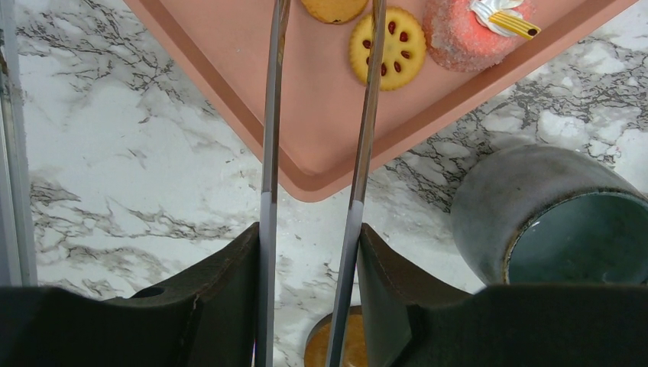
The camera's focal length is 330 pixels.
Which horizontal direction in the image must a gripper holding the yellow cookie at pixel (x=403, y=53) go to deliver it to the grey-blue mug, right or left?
Right.

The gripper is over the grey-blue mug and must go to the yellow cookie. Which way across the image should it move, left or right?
Left.

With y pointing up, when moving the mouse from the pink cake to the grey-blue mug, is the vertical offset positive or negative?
Negative.

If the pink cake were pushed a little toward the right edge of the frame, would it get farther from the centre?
Yes.

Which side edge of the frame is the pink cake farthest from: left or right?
Left.

